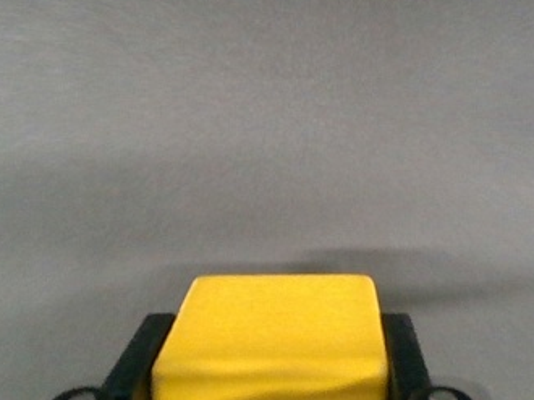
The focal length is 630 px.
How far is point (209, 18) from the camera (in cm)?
20.9
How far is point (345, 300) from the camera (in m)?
0.154
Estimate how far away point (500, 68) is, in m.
0.209
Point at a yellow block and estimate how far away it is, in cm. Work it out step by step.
Pixel: (271, 370)
Endpoints: (152, 397), (385, 397)
Size in the image = 385 - 152 = 233 px
True size ≈ 4.7 cm
Distance = focal length × true size / size in the image = 630 × 4.7 / 233 = 12.7 cm
